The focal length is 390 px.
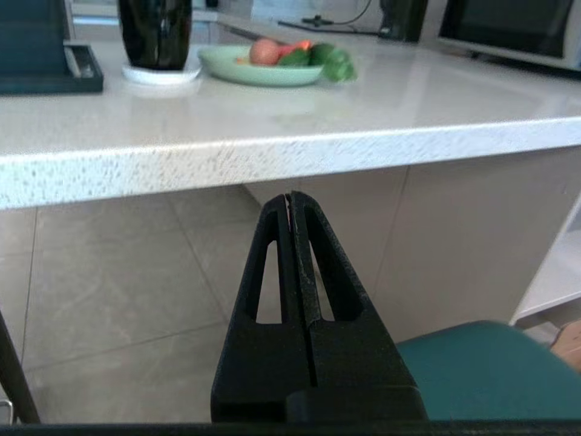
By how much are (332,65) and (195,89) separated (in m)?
0.185

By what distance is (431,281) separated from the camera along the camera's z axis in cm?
95.7

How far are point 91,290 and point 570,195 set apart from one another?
137.9 cm

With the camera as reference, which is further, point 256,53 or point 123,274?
point 123,274

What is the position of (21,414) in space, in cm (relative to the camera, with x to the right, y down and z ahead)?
(-57.1, 41.8, 77.9)

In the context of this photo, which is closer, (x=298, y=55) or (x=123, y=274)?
(x=298, y=55)

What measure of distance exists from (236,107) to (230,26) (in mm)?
1537

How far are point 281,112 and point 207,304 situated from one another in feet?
3.528

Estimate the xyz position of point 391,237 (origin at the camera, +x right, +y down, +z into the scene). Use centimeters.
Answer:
(26.5, 5.2, 105.6)

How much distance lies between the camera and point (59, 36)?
39.8cm

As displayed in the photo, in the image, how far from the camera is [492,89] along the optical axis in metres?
0.679

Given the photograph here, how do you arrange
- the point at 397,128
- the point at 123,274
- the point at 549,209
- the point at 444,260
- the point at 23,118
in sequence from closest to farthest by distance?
the point at 23,118 → the point at 397,128 → the point at 549,209 → the point at 444,260 → the point at 123,274

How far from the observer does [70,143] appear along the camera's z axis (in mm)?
285

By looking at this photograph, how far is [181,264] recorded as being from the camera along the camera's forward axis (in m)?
1.534

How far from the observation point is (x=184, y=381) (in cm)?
108.4

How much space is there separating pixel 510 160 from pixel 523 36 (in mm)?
334

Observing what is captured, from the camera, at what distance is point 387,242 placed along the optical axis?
1075mm

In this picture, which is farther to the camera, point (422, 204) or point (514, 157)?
point (422, 204)

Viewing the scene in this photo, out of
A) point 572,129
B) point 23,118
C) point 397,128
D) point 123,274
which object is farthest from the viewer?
point 123,274

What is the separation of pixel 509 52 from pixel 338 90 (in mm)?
591

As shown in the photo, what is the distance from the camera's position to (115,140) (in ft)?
0.985

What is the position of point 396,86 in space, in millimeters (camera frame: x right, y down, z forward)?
(160, -199, 609)

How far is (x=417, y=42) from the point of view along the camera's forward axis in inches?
54.29
